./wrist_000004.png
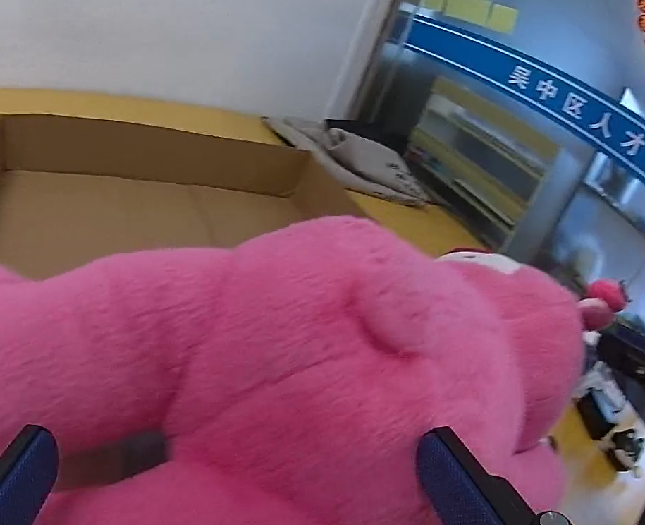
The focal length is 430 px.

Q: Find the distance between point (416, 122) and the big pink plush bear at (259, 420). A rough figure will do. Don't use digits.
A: one thousand one hundred forty-six millimetres
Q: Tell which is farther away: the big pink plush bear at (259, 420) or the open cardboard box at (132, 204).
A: the open cardboard box
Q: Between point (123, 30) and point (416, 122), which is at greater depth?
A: point (416, 122)
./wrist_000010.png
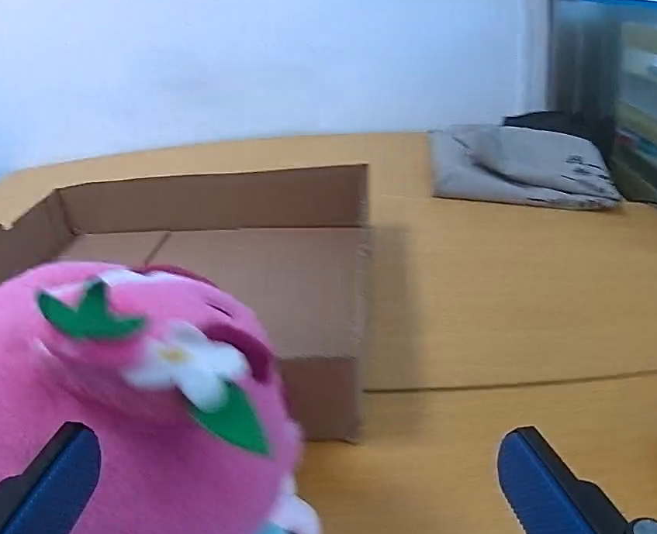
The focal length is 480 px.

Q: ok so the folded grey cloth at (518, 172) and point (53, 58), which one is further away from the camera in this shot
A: point (53, 58)
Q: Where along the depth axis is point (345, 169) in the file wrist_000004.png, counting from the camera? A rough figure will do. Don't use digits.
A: eight hundred seventy-one millimetres
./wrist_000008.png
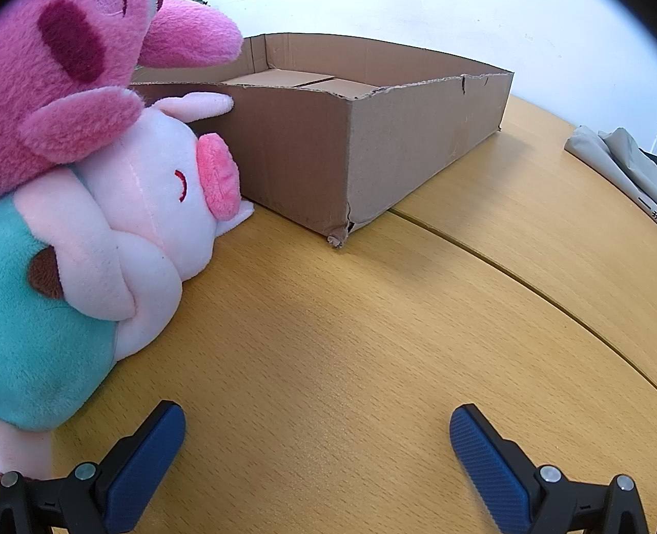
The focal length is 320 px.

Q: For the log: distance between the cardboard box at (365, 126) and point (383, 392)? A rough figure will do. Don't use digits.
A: one hundred nine millimetres
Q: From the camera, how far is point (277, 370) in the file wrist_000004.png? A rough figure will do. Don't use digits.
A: one hundred twenty millimetres
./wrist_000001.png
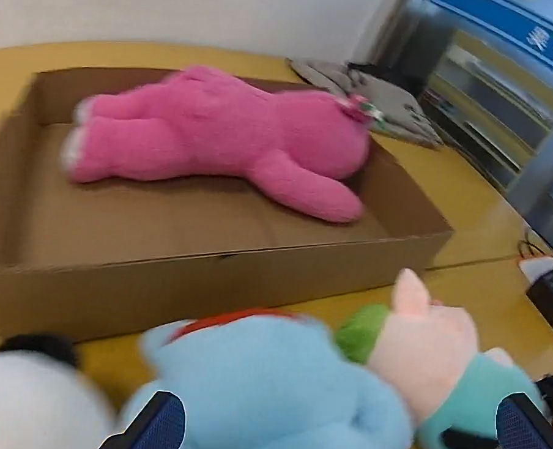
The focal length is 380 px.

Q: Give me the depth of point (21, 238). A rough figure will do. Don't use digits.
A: two hundred ninety-six millimetres
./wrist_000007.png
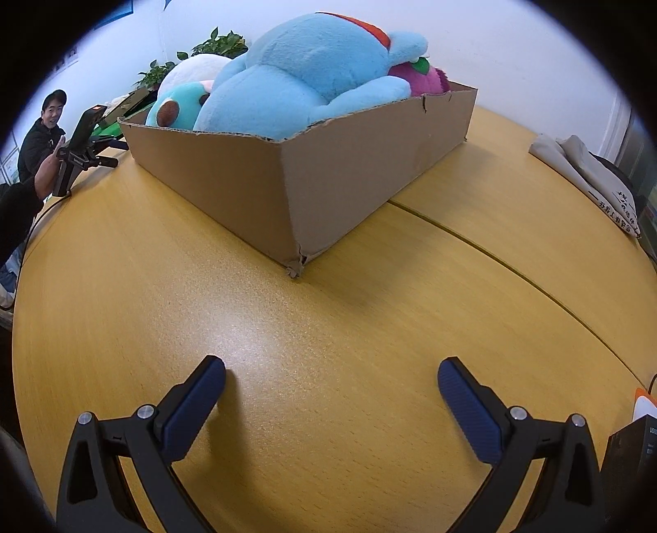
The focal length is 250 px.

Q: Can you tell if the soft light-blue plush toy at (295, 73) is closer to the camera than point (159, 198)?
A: yes
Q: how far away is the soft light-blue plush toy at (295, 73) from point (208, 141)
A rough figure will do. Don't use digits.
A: eighty-two millimetres
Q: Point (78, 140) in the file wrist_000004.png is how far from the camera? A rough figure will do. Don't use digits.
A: four hundred sixty millimetres
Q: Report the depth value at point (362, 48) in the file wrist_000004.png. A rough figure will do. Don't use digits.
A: one thousand one hundred twenty-seven millimetres
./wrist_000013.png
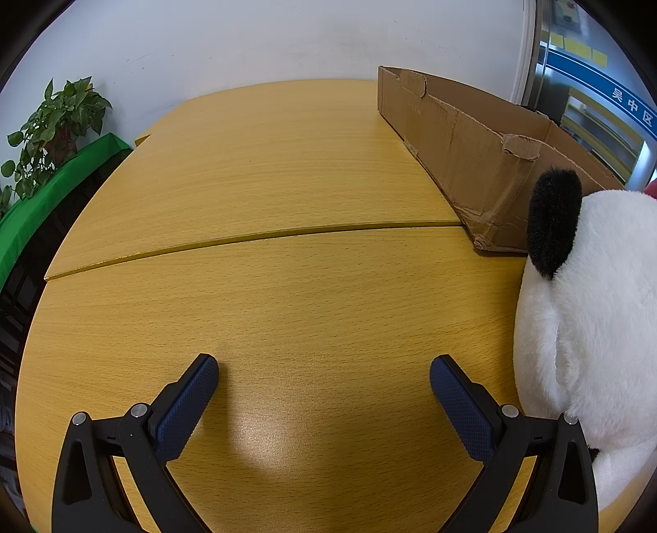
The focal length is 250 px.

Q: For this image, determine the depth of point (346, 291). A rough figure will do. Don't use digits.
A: one hundred thirty-eight millimetres
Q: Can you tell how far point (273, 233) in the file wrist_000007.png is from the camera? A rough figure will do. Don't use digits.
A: one hundred twenty-eight millimetres
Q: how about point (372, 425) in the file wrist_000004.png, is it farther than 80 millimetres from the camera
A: yes
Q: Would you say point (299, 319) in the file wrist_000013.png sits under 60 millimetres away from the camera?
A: no
